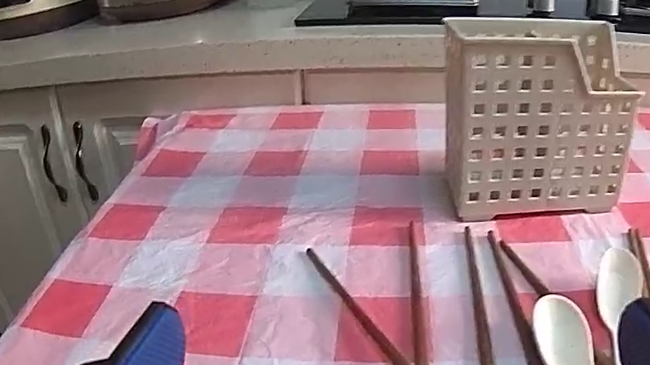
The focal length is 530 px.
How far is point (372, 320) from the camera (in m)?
0.32
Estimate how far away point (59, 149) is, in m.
0.69
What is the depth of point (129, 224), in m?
0.41
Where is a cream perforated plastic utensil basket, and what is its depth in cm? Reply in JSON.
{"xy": [537, 132], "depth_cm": 38.7}
